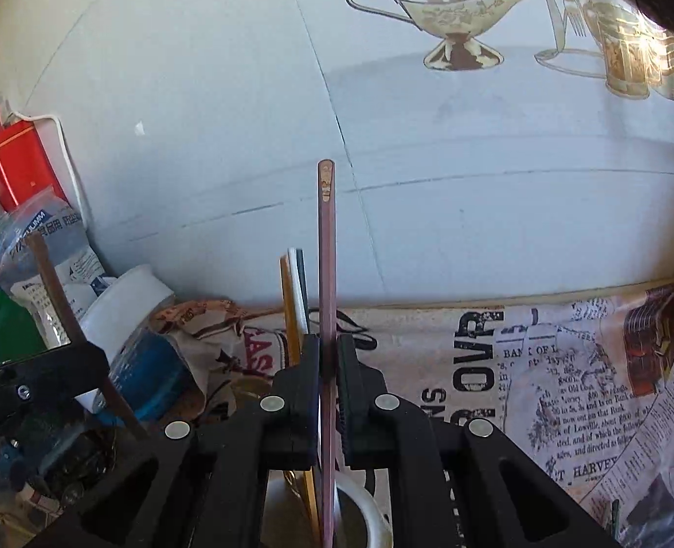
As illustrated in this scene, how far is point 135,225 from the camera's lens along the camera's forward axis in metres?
0.319

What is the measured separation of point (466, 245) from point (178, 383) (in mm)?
328

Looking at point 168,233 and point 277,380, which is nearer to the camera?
point 277,380

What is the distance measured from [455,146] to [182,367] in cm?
34.1

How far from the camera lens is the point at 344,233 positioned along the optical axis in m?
0.265

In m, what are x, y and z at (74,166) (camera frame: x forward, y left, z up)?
(0.273, 0.355, 0.146)

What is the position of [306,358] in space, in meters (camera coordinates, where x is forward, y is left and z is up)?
(0.101, 0.010, -0.029)

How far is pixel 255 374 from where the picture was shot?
0.336m

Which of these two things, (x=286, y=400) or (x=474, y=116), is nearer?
(x=286, y=400)

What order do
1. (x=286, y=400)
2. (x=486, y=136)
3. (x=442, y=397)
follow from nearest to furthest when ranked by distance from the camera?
1. (x=286, y=400)
2. (x=486, y=136)
3. (x=442, y=397)

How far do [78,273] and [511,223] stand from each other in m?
0.463

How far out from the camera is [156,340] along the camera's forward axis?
282mm

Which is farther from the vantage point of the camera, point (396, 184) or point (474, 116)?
point (396, 184)

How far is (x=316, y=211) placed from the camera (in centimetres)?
25.7

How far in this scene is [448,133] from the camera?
189mm

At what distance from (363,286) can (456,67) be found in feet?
0.702

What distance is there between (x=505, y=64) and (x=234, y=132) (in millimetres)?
216

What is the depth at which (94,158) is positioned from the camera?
26.1cm

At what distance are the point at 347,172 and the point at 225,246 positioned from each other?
158 millimetres

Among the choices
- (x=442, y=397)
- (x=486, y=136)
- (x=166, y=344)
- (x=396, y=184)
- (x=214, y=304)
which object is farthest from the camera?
(x=214, y=304)

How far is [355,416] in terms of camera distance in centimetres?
7.6

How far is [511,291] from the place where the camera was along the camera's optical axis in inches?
10.20

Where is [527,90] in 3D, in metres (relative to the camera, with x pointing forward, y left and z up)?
(0.150, -0.135, 0.126)
